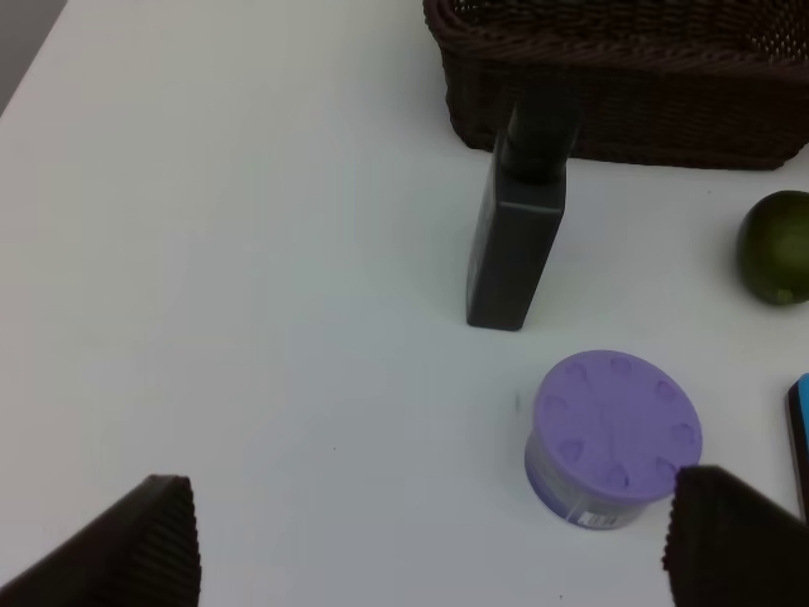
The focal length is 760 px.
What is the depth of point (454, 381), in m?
0.42
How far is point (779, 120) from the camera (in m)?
0.48
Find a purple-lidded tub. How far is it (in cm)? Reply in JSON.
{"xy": [616, 426], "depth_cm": 34.9}
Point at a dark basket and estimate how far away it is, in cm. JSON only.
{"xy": [684, 82], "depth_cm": 45.4}
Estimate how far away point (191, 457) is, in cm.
38.2
